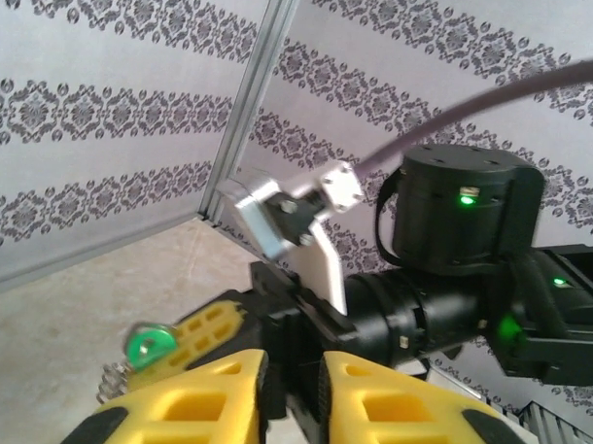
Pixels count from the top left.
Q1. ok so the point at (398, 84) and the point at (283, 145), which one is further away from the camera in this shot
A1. point at (283, 145)

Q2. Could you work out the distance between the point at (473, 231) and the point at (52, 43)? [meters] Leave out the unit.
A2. 0.440

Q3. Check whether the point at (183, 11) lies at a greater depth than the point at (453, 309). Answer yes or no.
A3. yes

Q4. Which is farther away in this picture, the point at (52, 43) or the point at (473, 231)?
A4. point at (52, 43)

